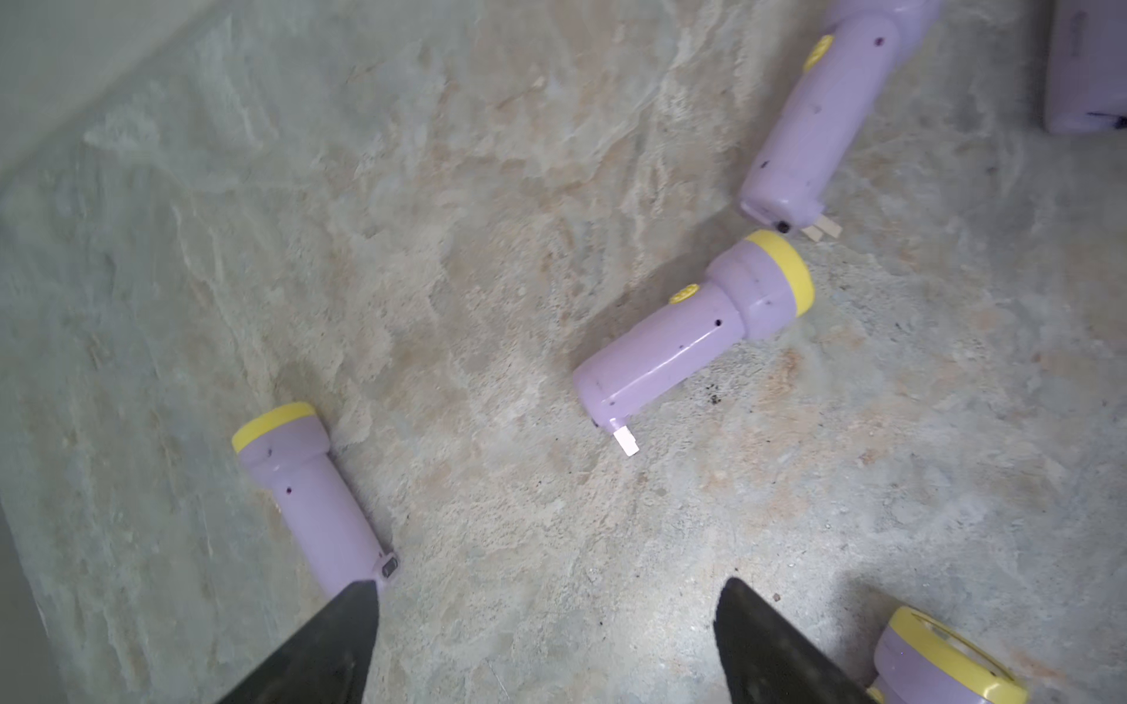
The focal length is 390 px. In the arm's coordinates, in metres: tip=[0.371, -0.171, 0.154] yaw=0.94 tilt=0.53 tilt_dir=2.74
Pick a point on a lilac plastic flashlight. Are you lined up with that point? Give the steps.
Lilac plastic flashlight: at (279, 443)
Where the gripper would land: (581, 471)
Error right in the image ≈ -0.170 m
Error up in the image ≈ 0.019 m
Image right, in the arm's axes = (cos(yaw), sin(yaw)) = (cos(0.94), sin(0.94)) = (0.590, 0.808)
Image up, in the arm's axes = (-sin(yaw), cos(yaw)) = (-0.808, 0.590)
Move = error right · image right + error up · image up = -0.170 · (0.590, 0.808) + 0.019 · (-0.808, 0.590) = (-0.116, -0.126) m
New position = tip + move = (0.371, -0.171) + (-0.116, -0.126) = (0.255, -0.297) m
Distance to move = √((-0.116)² + (-0.126)²) = 0.171 m
Lined up (within 0.02 m)? 0.171 ≥ 0.02, so no
